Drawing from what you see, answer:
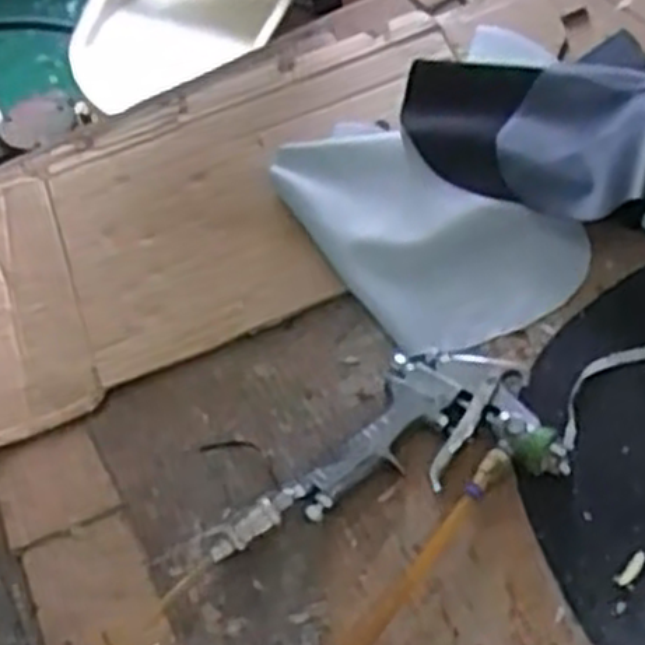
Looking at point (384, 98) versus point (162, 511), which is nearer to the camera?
point (162, 511)

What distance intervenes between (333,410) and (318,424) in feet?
0.05

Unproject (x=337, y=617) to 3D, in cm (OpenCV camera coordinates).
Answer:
(1.0, 18.8, 65.9)

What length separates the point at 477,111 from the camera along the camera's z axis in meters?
0.83

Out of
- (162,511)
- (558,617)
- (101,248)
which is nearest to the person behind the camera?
(558,617)

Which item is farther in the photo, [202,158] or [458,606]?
[202,158]

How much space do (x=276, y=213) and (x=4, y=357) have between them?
0.23 m

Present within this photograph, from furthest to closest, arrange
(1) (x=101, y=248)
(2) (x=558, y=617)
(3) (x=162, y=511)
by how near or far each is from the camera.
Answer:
(1) (x=101, y=248) → (3) (x=162, y=511) → (2) (x=558, y=617)

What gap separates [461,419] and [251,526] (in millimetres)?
155

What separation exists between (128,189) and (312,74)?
188 millimetres

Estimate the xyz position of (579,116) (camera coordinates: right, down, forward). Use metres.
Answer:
(0.203, -0.162, 0.818)

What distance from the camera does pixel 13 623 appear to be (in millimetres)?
723

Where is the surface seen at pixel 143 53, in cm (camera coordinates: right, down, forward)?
(-19.9, -30.1, 120.9)

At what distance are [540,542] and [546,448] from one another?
0.198 feet

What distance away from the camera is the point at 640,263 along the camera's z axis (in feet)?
2.49

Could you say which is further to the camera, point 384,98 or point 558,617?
point 384,98

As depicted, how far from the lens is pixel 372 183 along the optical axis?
2.642 ft

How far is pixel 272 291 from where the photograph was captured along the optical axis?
787mm

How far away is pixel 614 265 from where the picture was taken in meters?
0.76

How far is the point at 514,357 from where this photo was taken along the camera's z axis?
73.1 centimetres

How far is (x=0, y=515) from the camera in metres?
0.74

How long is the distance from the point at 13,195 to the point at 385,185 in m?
0.33

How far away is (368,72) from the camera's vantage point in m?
0.91
